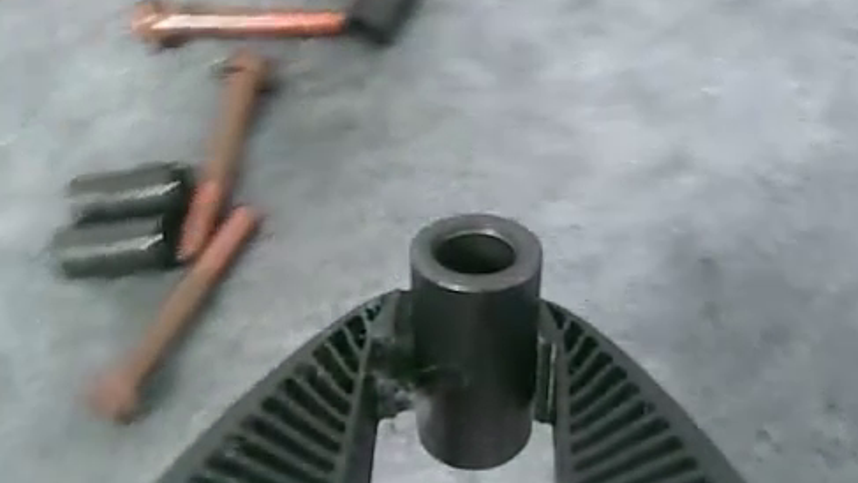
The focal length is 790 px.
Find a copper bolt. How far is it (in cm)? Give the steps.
Location: (161, 22)
Endpoints: (132, 19), (324, 36)
Size in the image = √((324 - 132)² + (36 - 19)²) = 193 px
Physical size ≈ 6.5 cm
Depth = focal length · physical size / size in the image = 790 · 6.5 / 193 = 26.6 cm
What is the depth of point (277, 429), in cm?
9.2
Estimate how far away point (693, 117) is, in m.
0.260
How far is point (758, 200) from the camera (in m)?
0.246
